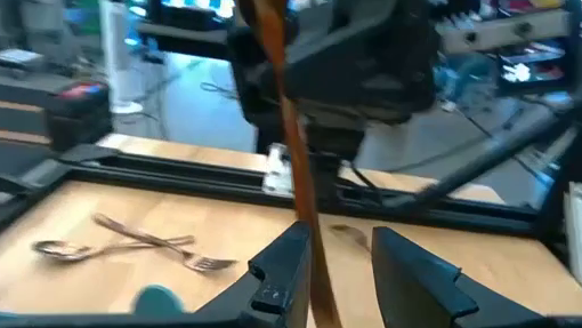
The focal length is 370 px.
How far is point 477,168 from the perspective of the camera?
51.6 centimetres

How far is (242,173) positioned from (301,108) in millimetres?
458

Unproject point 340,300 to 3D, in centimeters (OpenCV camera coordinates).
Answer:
(5.5, 14.8, 39.5)

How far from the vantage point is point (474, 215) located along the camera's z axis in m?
0.574

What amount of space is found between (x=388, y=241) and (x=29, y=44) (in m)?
4.866

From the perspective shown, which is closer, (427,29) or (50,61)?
(427,29)

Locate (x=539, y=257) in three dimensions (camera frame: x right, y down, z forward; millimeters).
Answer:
(364, 137, 512)

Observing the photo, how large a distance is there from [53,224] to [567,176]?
69.3 cm

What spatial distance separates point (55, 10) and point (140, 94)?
60.54 inches

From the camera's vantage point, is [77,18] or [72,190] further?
[77,18]

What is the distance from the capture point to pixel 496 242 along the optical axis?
0.536m

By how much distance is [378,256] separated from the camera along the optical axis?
0.093 meters

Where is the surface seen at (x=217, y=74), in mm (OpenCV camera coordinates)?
(-763, -928, 3964)

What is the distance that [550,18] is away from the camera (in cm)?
15.3

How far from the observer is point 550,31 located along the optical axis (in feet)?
0.505

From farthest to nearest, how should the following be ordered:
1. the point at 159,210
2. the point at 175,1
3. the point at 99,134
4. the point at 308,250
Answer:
the point at 99,134, the point at 175,1, the point at 159,210, the point at 308,250

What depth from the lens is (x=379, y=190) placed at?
59.3 centimetres

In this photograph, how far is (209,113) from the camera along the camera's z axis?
3.228 meters

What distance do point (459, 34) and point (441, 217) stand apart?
17.26 inches

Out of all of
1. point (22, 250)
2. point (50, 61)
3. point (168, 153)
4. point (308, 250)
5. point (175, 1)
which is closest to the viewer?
point (308, 250)

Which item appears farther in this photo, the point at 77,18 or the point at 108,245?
the point at 77,18

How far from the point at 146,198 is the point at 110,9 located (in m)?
2.975

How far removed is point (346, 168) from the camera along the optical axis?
0.624 metres
